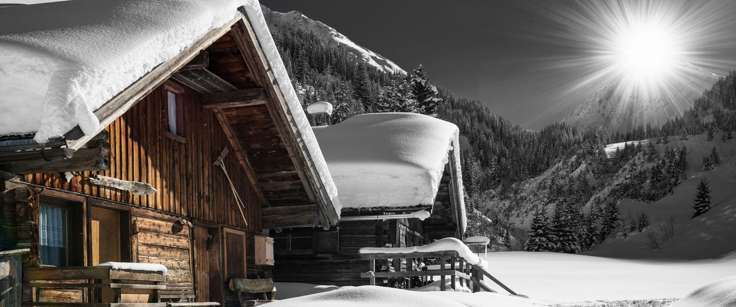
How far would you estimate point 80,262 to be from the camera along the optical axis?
6992 millimetres

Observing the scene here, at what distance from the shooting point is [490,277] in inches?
675

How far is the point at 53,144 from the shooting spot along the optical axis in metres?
4.84

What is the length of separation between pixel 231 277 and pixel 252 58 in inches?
165

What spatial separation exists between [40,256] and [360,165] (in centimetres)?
982

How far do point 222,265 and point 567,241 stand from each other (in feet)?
178

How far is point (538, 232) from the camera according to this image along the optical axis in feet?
192

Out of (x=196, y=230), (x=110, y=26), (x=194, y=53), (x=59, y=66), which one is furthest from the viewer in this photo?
(x=196, y=230)

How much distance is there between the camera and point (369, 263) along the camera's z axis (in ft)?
49.8

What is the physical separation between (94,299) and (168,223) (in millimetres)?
1910

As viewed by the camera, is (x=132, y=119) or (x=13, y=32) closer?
(x=13, y=32)

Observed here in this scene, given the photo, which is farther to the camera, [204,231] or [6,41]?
[204,231]

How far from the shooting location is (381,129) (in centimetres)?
1912

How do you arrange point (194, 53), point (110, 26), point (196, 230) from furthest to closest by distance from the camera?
point (196, 230) > point (194, 53) > point (110, 26)

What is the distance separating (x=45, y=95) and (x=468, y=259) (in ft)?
35.8

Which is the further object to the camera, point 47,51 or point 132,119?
point 132,119

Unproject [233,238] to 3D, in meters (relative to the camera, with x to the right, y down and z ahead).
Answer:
(-2.53, 1.60, 11.11)

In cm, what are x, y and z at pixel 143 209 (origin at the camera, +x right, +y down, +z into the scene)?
(-314, 78, 830)

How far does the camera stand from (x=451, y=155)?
1803 centimetres

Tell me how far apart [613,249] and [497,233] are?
721 inches

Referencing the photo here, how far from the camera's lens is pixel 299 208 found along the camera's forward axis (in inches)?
471

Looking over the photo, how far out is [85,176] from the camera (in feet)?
22.8

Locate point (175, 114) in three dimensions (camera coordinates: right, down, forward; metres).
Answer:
(-3.04, -0.61, 9.38)
